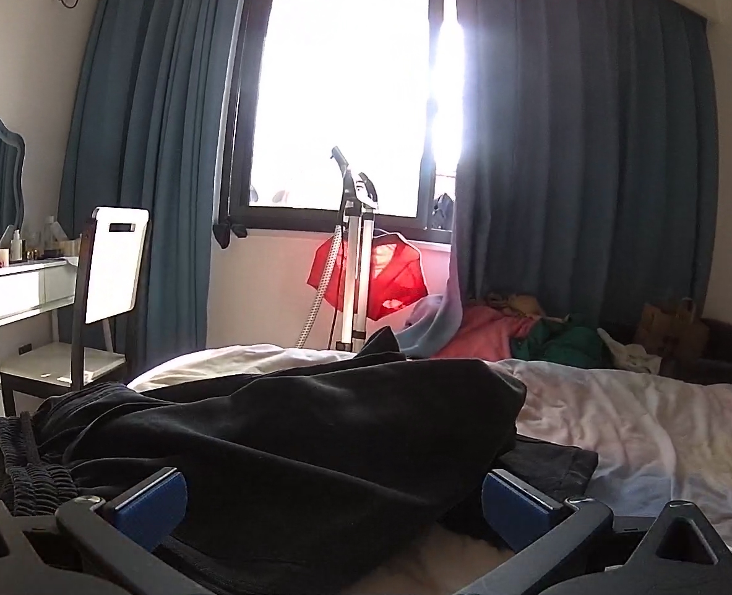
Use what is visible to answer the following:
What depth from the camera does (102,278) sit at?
126.1 centimetres

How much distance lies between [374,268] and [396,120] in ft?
2.767

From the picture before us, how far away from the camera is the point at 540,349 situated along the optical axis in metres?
1.492

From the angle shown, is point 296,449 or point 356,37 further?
point 356,37

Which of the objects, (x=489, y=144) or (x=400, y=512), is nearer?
(x=400, y=512)

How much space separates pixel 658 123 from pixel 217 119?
2.026 meters

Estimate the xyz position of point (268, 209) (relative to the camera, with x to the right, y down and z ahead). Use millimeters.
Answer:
(-420, -394, 1986)

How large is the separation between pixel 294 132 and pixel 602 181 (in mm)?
1396

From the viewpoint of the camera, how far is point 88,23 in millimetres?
1680

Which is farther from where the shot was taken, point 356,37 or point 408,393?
point 356,37

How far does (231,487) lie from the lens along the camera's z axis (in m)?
0.329

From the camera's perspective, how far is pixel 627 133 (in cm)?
182.2

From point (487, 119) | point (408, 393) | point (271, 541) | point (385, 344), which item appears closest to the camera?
point (271, 541)

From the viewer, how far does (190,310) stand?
1854mm

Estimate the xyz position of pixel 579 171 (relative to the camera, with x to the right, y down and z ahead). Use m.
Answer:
(0.928, -0.575, 1.823)

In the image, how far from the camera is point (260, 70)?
1.959 meters

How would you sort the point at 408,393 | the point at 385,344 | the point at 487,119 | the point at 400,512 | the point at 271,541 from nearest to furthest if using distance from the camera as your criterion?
the point at 271,541
the point at 400,512
the point at 408,393
the point at 385,344
the point at 487,119

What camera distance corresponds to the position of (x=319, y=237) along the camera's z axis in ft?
6.355

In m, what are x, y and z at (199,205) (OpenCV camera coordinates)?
(-0.685, -0.399, 1.828)

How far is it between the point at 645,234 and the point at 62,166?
272.8 cm

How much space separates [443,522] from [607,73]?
214.8 centimetres

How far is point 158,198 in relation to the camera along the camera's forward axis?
1.799 m

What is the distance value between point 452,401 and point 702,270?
222.0 cm
